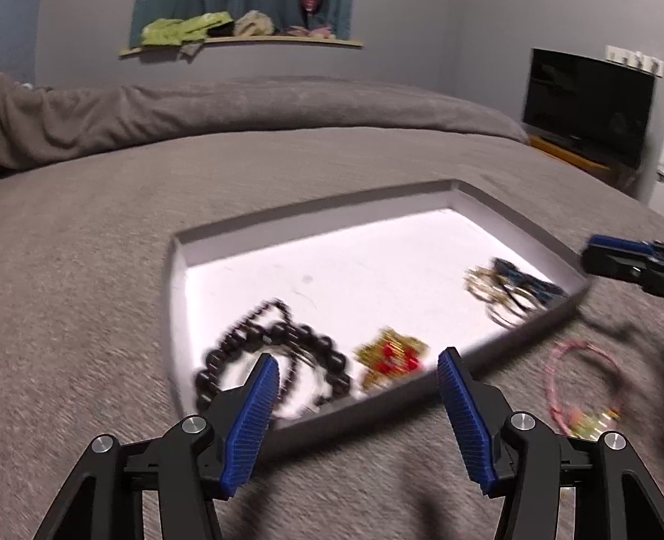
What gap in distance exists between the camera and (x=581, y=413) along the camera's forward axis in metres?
0.135

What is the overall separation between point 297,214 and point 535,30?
2061 mm

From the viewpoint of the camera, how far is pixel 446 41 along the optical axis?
199.0 centimetres

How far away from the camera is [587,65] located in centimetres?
96.4

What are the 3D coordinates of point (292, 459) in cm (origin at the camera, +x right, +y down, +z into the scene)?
(-2.0, 8.8, 13.7)

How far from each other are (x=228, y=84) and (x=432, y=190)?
2.282ft

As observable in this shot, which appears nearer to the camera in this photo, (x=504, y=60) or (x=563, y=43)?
(x=563, y=43)

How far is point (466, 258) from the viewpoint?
276 mm

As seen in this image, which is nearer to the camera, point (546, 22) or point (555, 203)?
point (555, 203)

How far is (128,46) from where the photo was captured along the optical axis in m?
1.424

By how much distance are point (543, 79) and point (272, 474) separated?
1846mm

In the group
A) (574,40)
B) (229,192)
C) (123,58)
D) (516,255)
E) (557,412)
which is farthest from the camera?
(123,58)

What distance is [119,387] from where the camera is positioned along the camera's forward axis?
162 mm

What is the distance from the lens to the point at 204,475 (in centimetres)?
6.2

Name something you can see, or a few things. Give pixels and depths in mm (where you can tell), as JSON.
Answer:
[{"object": "tray", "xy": [178, 264], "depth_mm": 244}, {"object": "bed", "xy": [62, 270]}]

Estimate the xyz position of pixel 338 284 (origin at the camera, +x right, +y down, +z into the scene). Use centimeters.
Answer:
(0.5, 1.1, 24.9)

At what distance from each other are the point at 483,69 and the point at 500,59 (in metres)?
0.170

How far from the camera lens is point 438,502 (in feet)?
0.385
